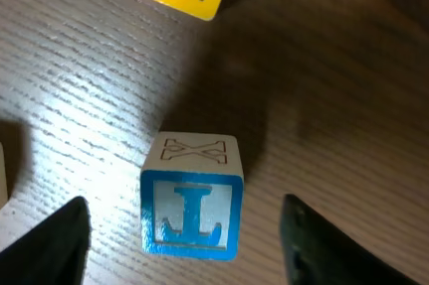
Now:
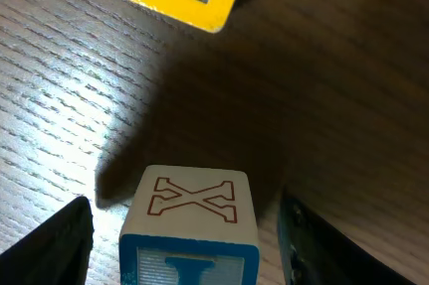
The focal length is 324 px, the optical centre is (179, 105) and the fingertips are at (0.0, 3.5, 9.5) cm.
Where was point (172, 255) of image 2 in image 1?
[179, 186]
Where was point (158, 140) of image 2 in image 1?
[167, 112]
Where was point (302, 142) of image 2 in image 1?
[279, 111]
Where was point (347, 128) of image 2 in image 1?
[313, 100]
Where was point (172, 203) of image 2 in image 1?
[178, 153]
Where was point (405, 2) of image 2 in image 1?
[350, 3]
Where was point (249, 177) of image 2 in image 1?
[237, 139]
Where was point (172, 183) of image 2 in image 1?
[178, 142]
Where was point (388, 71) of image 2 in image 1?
[340, 54]
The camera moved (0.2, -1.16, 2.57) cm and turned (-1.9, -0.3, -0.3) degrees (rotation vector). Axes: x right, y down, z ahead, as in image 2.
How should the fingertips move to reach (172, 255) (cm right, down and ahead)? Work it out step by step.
Match in image 1: (179, 186)
Lens distortion: small
With the camera's turn undone = (179, 186) rotated by (1.9, 0.3, 0.3) degrees = (180, 175)
Parallax in y = 175 − 255 = -80 px
Pixels from centre = 175 − 105 = 70 px
Depth = (focal length × move down − pixels from centre × move ahead) ÷ parallax = (324 × (-1.16) − 70 × 2.57) ÷ (-80) = (-375.84 − 179.9) ÷ (-80) = -555.74 ÷ (-80) = 6.9 cm
Right of the camera = (x − centre x) × depth ÷ focal length = (172 − 179) × 6.9 ÷ 324 = -0.1 cm
Down from the camera = (y − centre y) × depth ÷ focal length = (255 − 105) × 6.9 ÷ 324 = 3.2 cm
From the fingertips = (right, down, depth) − fingertips = (-0.1, 3.2, 6.9) − (0.0, 3.5, 9.5) = (-0.1, -0.3, -2.6) cm
Would closing now pinch that exact spot? maybe
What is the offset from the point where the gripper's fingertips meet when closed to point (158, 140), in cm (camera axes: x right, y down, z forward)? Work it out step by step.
Match in image 1: (167, 112)
Lens distortion: small
With the camera's turn undone = (167, 112) rotated by (1.9, 0.3, 0.3) degrees = (169, 101)
Parallax in y = 101 − 140 = -39 px
Pixels from centre = 101 − 105 = -4 px
Depth = (focal length × move down − pixels from centre × move ahead) ÷ parallax = (324 × (-1.16) − (-4) × 2.57) ÷ (-39) = (-375.84 − (-10.28)) ÷ (-39) = -365.56 ÷ (-39) = 9.4 cm
Right of the camera = (x − centre x) × depth ÷ focal length = (158 − 179) × 9.4 ÷ 324 = -0.6 cm
Down from the camera = (y − centre y) × depth ÷ focal length = (140 − 105) × 9.4 ÷ 324 = 1.0 cm
From the fingertips = (right, down, depth) − fingertips = (-0.6, 1.0, 9.4) − (0.0, 3.5, 9.5) = (-0.6, -2.5, -0.1) cm
Would closing now pinch that exact spot? no
